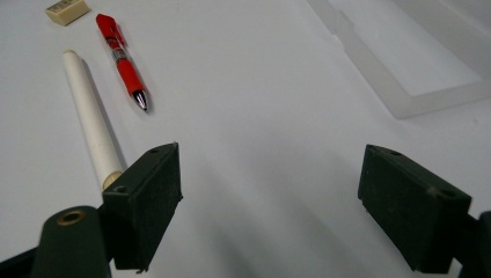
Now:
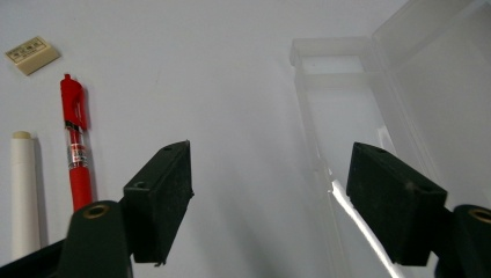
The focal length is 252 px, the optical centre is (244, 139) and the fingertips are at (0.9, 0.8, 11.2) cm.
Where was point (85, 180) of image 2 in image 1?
[131, 68]
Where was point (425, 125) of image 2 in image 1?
out of view
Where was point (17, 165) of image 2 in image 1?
[71, 67]
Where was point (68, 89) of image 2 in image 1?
[104, 21]
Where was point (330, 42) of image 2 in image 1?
out of view
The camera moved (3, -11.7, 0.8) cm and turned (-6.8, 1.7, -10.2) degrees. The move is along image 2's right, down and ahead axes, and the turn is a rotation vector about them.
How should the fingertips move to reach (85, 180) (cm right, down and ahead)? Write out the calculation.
In image 1: (131, 68)
Lens distortion: small
With the camera's turn undone = (131, 68) rotated by (6.8, -1.7, 10.2) degrees = (134, 12)
Shift in y = 12 − 180 = -168 px
Pixels from centre = 12 − 139 = -127 px
Depth = (focal length × move down − pixels from centre × move ahead) / shift = (252 × (-11.7) − (-127) × 0.8) / (-168) = (-2948.4 − (-101.6)) / (-168) = -2846.8 / (-168) = 16.9 cm
Right of the camera ≈ -10.8 cm
Down from the camera ≈ 2.7 cm
From the fingertips = (right, down, depth) − fingertips = (-10.8, 2.7, 16.9) − (0.9, 0.8, 11.2) = (-11.7, 1.9, 5.7) cm
Is that point where the fingertips would close? no
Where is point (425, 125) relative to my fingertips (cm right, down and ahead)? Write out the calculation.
In image 1: out of view, so can't triangulate
Estimated depth ≈ 19.6 cm
Right of the camera = (x − centre x) × depth / focal length = (425 − 244) × 19.6 / 252 = 14.1 cm
Down from the camera = (y − centre y) × depth / focal length = (125 − 139) × 19.6 / 252 = -1.1 cm
From the fingertips = (right, down, depth) − fingertips = (14.1, -1.1, 19.6) − (0.9, 0.8, 11.2) = (13.2, -1.9, 8.4) cm
Is that point where the fingertips would close? no
